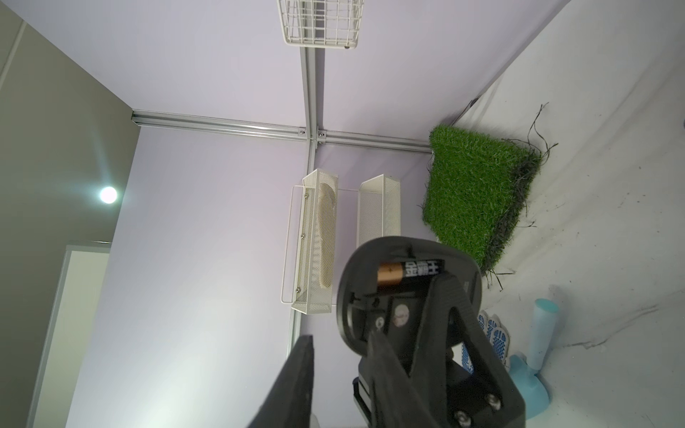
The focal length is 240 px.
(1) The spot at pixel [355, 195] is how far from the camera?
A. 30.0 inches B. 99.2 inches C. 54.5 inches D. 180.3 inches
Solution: A.
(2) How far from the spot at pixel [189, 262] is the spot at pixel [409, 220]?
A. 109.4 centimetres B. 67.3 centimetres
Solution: B.
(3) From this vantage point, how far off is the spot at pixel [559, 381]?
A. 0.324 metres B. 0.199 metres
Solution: A.
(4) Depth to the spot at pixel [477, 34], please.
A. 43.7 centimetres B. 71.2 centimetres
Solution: A.
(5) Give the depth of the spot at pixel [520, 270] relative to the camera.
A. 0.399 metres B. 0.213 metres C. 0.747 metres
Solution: A.
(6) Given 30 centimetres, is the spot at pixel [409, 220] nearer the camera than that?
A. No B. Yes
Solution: A.
